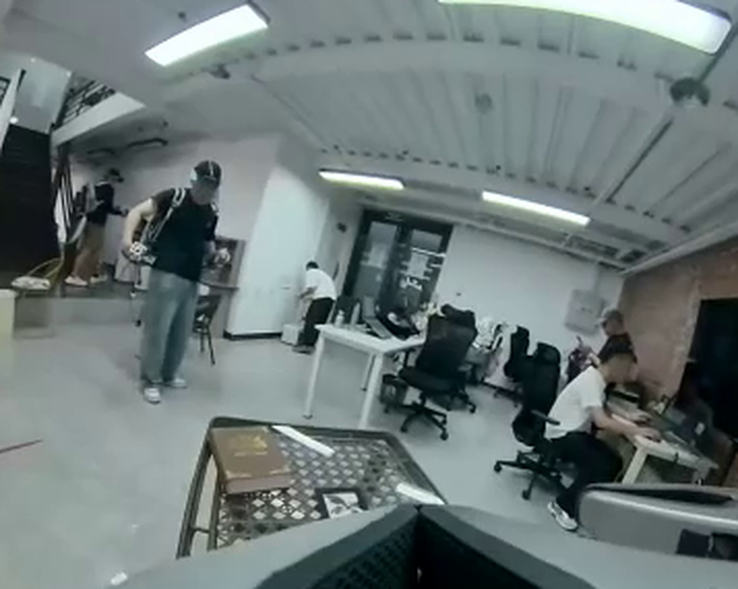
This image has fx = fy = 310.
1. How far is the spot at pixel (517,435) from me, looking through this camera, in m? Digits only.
2.061
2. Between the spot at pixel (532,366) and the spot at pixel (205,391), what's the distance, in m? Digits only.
2.624
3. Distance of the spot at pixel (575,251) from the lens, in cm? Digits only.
423.1
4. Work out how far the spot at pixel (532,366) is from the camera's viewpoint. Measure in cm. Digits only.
215.1
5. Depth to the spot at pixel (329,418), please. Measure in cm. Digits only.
244.6
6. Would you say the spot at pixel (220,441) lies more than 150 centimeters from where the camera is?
no
